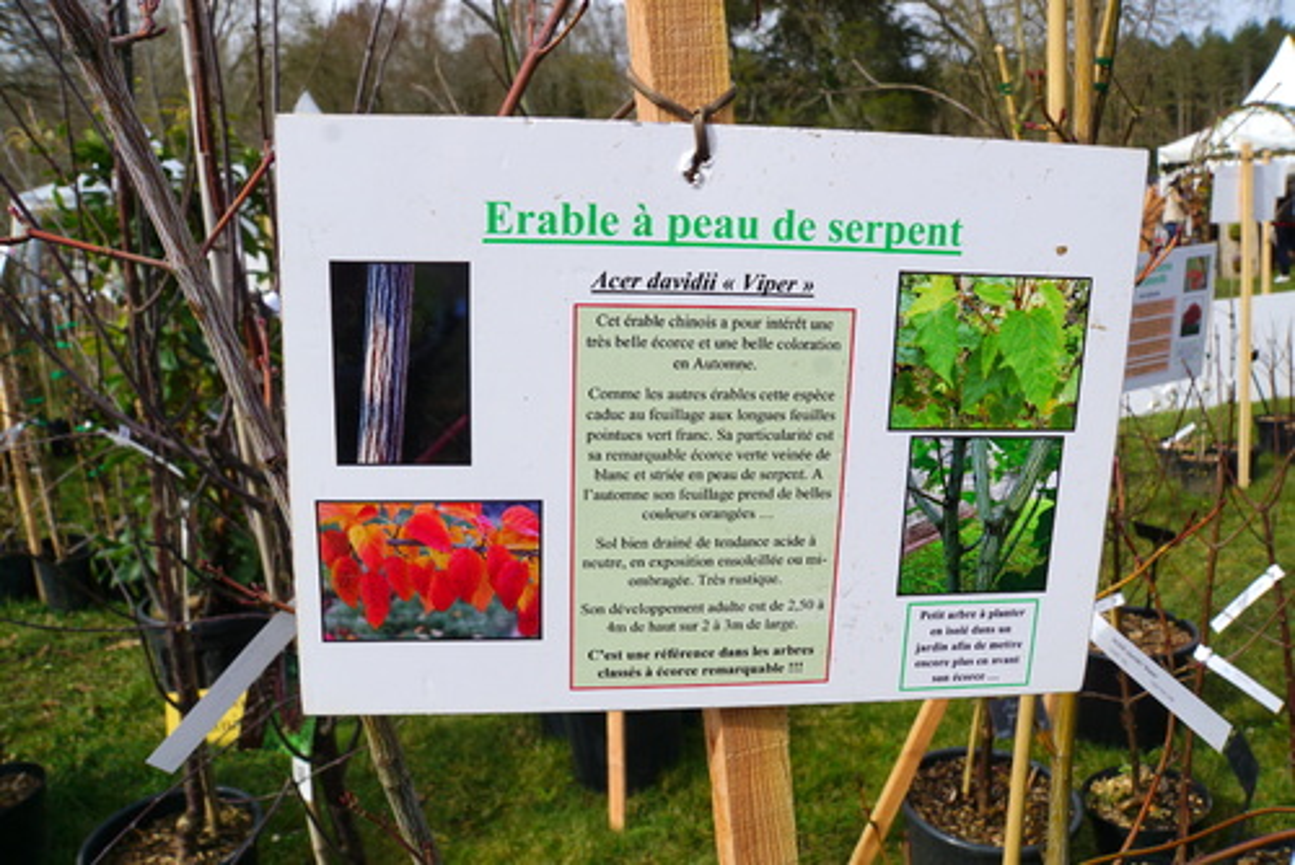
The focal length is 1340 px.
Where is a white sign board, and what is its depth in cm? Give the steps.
Position in the image: (698, 413)
Edge pixels: (293, 420), (1117, 405)
Apparent size = sqrt((1117 - 293)^2 + (420 - 405)^2) = 824 px
True size: about 38.5 cm
Distance = focal length * true size / apparent size = 1340 * 38.5 / 824 = 62.6 cm
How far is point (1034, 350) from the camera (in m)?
0.641
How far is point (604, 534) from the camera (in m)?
0.634
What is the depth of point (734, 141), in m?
0.604
